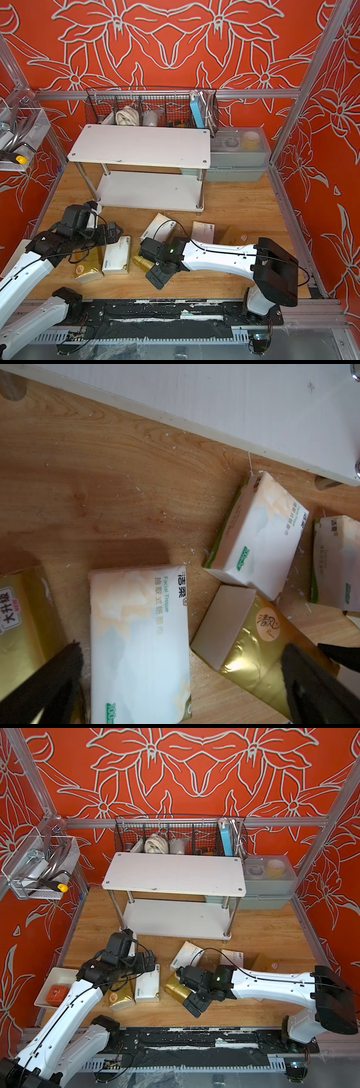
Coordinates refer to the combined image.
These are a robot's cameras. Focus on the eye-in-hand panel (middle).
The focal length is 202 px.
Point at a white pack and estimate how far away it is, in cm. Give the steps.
Location: (137, 639)
Endpoints: (91, 645), (189, 644)
Size in the image = √((189 − 91)² + (645 − 644)²) = 98 px
Actual size ≈ 8.6 cm
Distance from the camera = focal length × actual size / size in the image = 202 × 8.6 / 98 = 17.7 cm
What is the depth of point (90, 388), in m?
0.168
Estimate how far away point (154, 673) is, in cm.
17.6
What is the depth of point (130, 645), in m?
0.170
